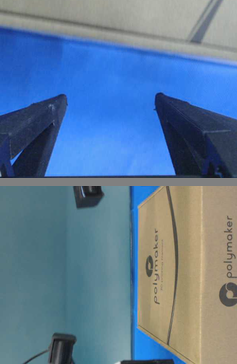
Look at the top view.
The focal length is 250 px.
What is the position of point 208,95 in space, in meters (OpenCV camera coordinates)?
(0.074, 0.006, 0.207)

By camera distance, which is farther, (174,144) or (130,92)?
(130,92)

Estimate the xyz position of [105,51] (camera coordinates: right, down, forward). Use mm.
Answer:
(-10, -30, 199)

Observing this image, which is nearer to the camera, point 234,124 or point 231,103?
point 234,124

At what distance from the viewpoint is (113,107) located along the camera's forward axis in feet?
0.688

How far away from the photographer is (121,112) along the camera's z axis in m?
0.211

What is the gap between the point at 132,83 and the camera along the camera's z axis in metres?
0.205

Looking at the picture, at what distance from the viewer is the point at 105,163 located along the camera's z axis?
21.9cm

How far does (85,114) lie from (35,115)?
88 mm

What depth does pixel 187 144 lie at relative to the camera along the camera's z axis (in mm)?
131

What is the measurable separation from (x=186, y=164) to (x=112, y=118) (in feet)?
0.310

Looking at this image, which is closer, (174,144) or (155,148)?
(174,144)

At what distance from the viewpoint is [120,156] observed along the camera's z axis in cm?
21.8

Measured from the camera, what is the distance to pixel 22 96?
205 mm

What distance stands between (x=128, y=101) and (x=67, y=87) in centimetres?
5.2

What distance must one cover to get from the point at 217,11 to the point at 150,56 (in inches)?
3.01

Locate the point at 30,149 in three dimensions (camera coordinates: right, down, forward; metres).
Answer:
(-0.046, 0.032, 0.132)

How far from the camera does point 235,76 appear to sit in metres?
0.205

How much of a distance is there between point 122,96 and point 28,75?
0.078 m

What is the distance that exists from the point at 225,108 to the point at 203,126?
0.117m

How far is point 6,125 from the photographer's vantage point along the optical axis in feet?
0.350
